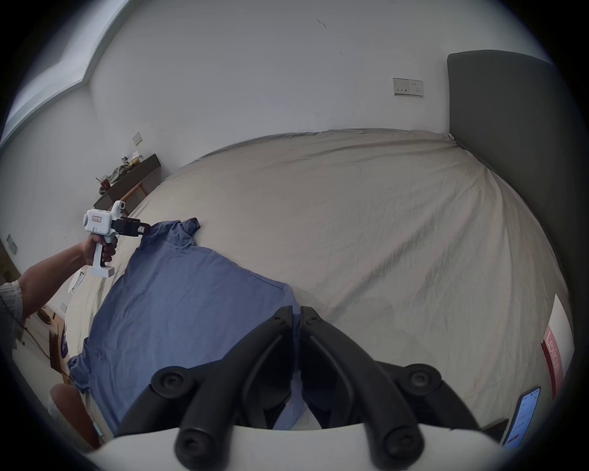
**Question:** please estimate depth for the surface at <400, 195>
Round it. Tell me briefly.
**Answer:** Along the camera's viewing axis, the surface at <400, 195> is 0.33 metres out.

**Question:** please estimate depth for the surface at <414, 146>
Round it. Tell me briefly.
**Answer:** Along the camera's viewing axis, the surface at <414, 146> is 0.52 metres out.

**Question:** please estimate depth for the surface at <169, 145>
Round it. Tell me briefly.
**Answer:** Along the camera's viewing axis, the surface at <169, 145> is 1.11 metres out.

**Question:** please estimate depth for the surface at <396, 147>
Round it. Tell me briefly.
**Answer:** Along the camera's viewing axis, the surface at <396, 147> is 0.53 metres out.

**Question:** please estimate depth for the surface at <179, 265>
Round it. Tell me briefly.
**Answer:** Along the camera's viewing axis, the surface at <179, 265> is 0.34 metres out.

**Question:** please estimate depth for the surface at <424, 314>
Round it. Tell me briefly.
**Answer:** Along the camera's viewing axis, the surface at <424, 314> is 0.17 metres out.

